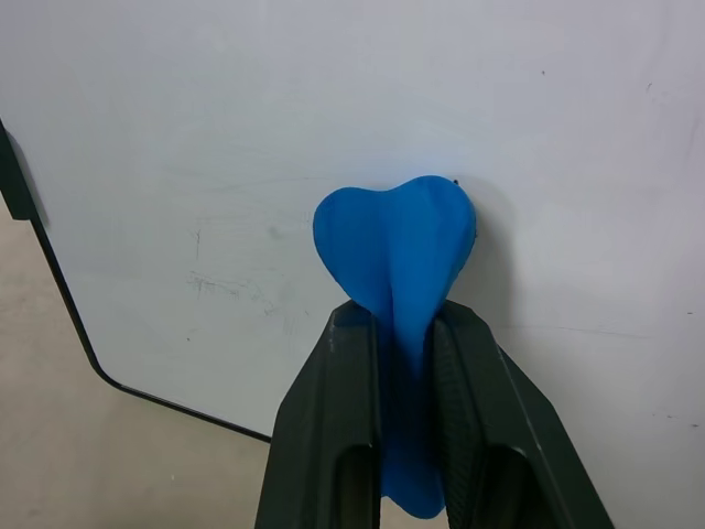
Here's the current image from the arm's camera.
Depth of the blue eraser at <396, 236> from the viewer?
3.4 in
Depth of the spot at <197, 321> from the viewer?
6.0 in
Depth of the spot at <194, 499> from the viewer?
6.9 in
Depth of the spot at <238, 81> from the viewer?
4.0 in
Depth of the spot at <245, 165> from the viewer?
4.5 in
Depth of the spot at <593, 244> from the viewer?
3.8 in
